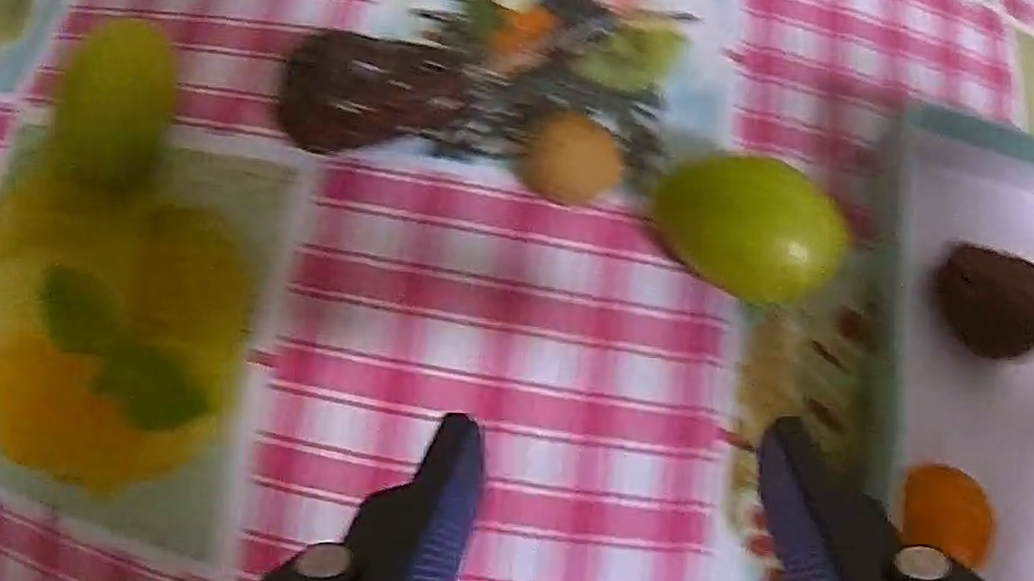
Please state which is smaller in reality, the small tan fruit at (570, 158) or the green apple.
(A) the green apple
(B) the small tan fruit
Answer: (B) the small tan fruit
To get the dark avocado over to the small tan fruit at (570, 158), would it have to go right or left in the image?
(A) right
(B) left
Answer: (A) right
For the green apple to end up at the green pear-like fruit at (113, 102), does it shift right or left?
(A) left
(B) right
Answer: (A) left
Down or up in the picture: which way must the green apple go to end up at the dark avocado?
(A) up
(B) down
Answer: (A) up
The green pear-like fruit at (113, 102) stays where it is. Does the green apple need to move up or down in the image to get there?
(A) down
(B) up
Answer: (B) up
